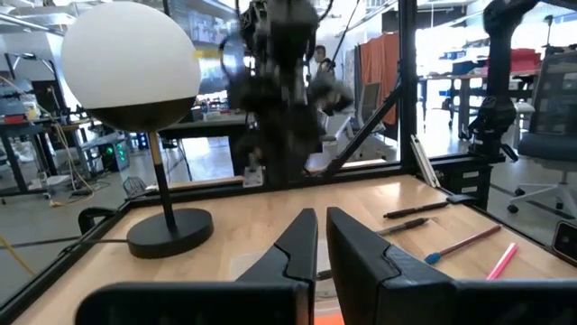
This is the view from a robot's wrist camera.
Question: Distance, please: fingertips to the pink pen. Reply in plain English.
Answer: Estimated at 444 mm.

